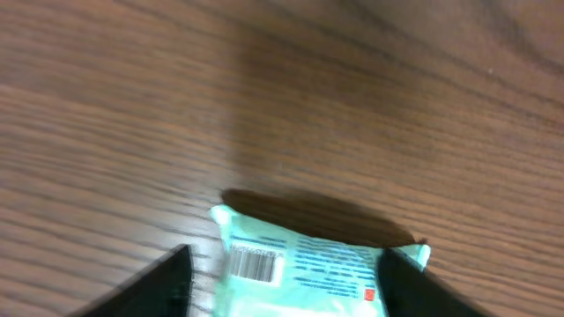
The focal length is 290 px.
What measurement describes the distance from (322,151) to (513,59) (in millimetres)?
117

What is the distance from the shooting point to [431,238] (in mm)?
167

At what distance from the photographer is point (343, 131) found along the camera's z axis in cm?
15.7

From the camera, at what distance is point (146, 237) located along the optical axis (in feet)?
0.52

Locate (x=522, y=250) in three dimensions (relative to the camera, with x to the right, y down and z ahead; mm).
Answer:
(145, 56, 171)

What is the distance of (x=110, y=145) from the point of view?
0.500 feet

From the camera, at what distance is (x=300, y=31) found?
0.489 ft

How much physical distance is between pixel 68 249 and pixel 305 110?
153 millimetres

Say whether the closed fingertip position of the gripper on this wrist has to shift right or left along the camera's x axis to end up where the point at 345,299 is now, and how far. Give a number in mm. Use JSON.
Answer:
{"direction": "right", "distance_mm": 30}

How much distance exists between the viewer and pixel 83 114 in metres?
0.15

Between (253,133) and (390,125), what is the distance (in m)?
0.08

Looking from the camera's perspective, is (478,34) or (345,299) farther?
(478,34)

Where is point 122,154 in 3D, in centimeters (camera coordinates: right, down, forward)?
(-8.6, -0.2, 15.3)

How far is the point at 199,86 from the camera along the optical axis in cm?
15.1

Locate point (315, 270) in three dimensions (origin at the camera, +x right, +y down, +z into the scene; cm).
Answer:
(1.5, 5.4, 13.6)

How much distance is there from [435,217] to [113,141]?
0.19m

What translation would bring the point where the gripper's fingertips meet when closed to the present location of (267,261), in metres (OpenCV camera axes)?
(-0.006, 0.016, 0.040)

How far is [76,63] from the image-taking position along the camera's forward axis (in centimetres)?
14.6

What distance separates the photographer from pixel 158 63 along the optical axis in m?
0.15

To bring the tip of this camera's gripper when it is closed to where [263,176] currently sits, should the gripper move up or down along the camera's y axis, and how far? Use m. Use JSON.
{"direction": "up", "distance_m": 0.023}

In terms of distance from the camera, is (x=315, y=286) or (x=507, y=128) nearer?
(x=315, y=286)

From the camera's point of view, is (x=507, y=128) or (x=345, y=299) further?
(x=507, y=128)

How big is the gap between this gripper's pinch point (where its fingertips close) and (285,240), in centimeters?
4.8

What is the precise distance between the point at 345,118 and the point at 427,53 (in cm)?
5.7

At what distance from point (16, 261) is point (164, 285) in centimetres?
14.4
